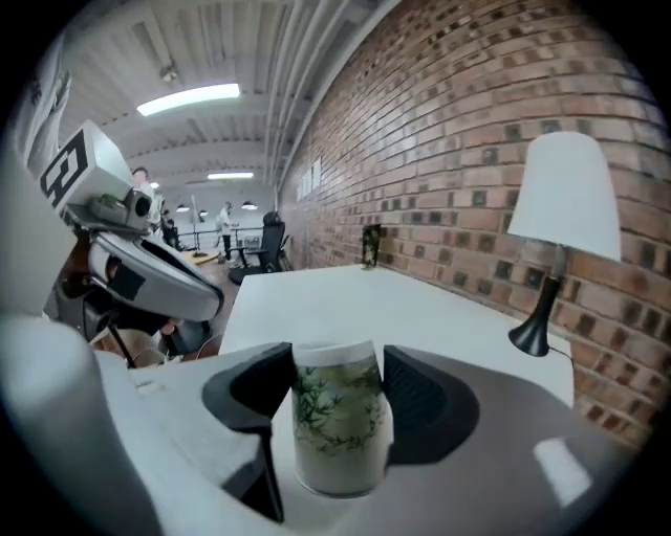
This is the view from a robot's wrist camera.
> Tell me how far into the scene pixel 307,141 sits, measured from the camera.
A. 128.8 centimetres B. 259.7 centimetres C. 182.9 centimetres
C
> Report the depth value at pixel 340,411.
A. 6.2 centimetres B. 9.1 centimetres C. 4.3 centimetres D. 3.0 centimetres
A
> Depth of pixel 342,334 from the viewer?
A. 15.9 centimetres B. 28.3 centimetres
B
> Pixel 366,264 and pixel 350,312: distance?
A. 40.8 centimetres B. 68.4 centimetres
A
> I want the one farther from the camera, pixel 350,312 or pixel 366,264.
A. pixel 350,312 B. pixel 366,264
B
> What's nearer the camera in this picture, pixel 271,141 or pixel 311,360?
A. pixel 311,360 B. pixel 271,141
A
